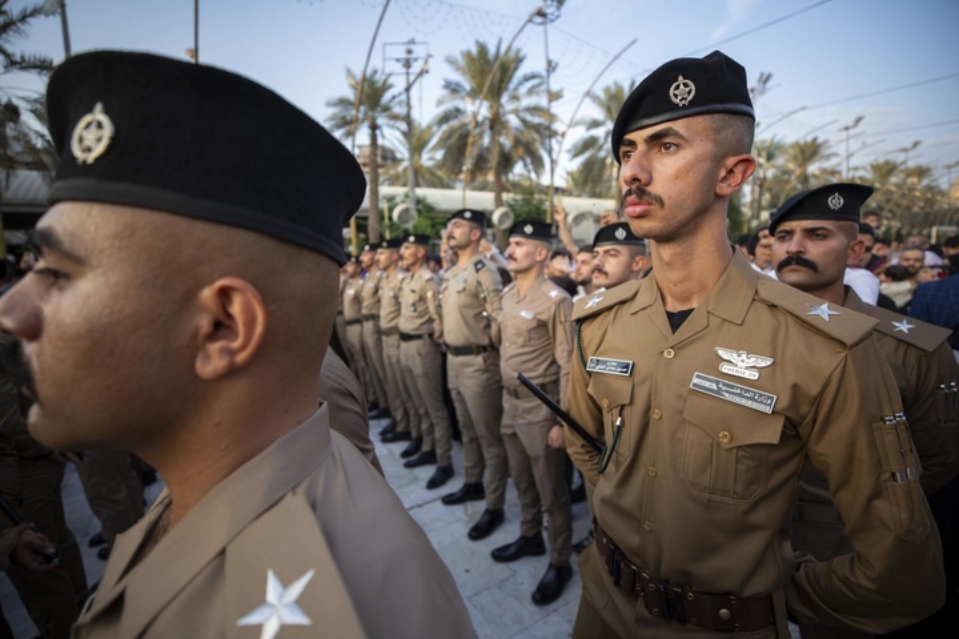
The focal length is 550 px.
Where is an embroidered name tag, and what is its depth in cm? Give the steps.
Pixel: (733, 393)
Edge pixels: (693, 380), (774, 405)
Apparent size = sqrt((774 - 693)^2 + (405 - 380)^2) = 85 px
Real size ≈ 10.6 cm
Depth = focal length * real size / apparent size = 550 * 10.6 / 85 = 68.6 cm
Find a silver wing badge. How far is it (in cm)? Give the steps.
Pixel: (742, 362)
Edge pixels: (717, 353), (770, 364)
Apparent size = sqrt((770 - 717)^2 + (364 - 353)^2) = 54 px
Real size ≈ 6.9 cm
Depth = focal length * real size / apparent size = 550 * 6.9 / 54 = 70.3 cm
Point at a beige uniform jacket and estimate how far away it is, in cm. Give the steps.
Pixel: (753, 447)
Edge pixels: (580, 301), (937, 607)
Apparent size = sqrt((937 - 580)^2 + (607 - 301)^2) = 470 px
Real size ≈ 58.3 cm
Depth = focal length * real size / apparent size = 550 * 58.3 / 470 = 68.2 cm
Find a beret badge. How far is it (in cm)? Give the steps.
Pixel: (92, 136)
Edge pixels: (80, 163), (101, 103)
Apparent size = sqrt((101 - 80)^2 + (163 - 103)^2) = 64 px
Real size ≈ 4.8 cm
Depth = focal length * real size / apparent size = 550 * 4.8 / 64 = 41.2 cm
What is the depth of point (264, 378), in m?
0.444
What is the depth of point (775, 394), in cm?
66.5
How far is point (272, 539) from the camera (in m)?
0.396
